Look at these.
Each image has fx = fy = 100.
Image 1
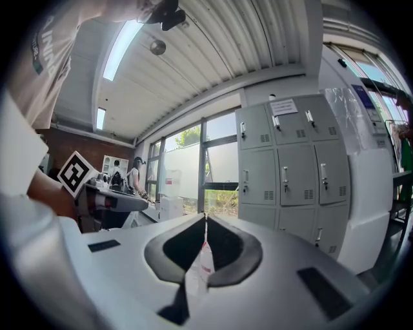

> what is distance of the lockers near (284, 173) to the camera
Looks like 0.59m.
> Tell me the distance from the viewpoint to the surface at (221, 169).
1.78m.
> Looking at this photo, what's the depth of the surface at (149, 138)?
The camera is 3.17m from the surface at (149, 138).
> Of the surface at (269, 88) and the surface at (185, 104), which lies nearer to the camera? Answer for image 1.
Looks like the surface at (269, 88).
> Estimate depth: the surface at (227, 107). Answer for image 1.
Depth: 1.83m.
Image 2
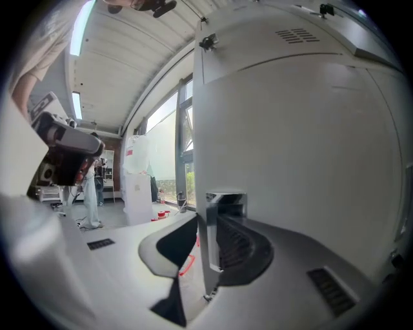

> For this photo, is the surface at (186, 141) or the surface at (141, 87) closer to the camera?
The surface at (186, 141) is the nearer one.
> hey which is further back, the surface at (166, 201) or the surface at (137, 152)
The surface at (166, 201) is farther.
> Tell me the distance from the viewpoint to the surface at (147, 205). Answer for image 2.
Roughly 0.96m.
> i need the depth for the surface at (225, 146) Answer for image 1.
Estimated at 1.81m.
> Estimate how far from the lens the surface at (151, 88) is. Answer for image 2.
Somewhere near 1.63m.
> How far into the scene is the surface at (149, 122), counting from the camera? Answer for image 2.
I'd say 2.31m.
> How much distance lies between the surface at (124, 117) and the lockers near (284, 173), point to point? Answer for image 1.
I get 3.87m.
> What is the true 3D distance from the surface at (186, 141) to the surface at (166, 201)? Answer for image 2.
It's about 1.01m.
